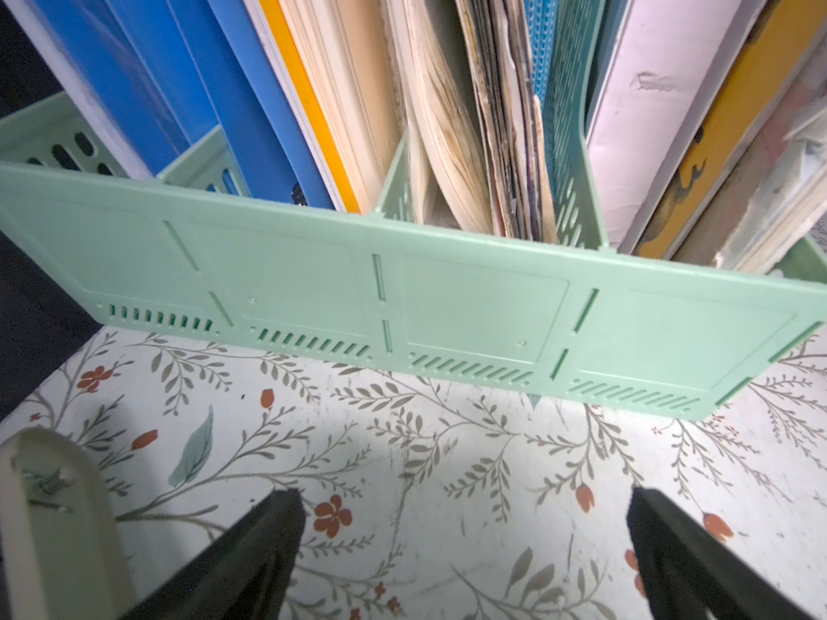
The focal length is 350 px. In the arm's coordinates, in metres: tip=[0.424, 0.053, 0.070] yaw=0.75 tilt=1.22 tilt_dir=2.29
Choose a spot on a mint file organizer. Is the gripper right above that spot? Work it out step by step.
Mint file organizer: at (449, 306)
Spot straight below the gripper: (449, 554)
Offset right in the picture ≈ -0.004 m
Offset up in the picture ≈ 0.072 m
Picture right, in the arm's axes = (cos(yaw), sin(yaw)) = (cos(0.75), sin(0.75)) = (0.732, 0.682)
Picture up, in the arm's axes = (-sin(yaw), cos(yaw)) = (-0.682, 0.732)
Move = offset right × picture right + offset up × picture up = -0.004 × (0.732, 0.682) + 0.072 × (-0.682, 0.732) = (-0.052, 0.050) m
New position = tip + move = (0.424, 0.053) + (-0.052, 0.050) = (0.372, 0.103) m
Length of the move = √((-0.052)² + 0.050²) = 0.072 m
Lined up (within 0.02 m)? 0.072 ≥ 0.02, so no
